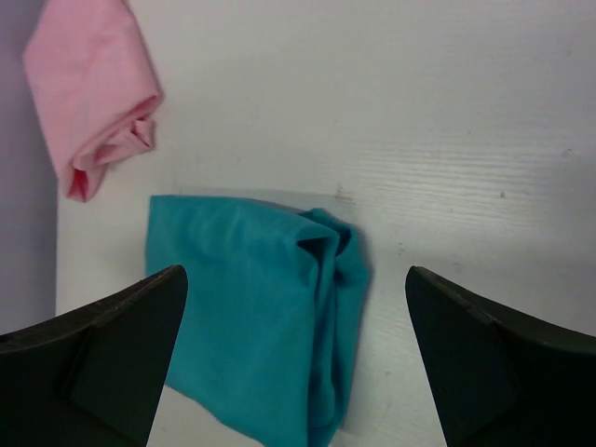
I'd like the distance from the camera to the point at (x=565, y=108). Measure in cm.
19.8 cm.
From this vantage point, how far off is the point at (x=325, y=329), in cm?
26.0 cm.
What's the 3D distance the point at (x=165, y=208) to the point at (x=325, y=329), in cm?
19.4 cm.
How far from the camera would you say the point at (x=399, y=325) is, in cm?
25.9 cm.
Depth ordering question: the point at (x=414, y=71) in front of the point at (x=469, y=339) relative to the camera? Write 1 for yes and 0 for no.
0
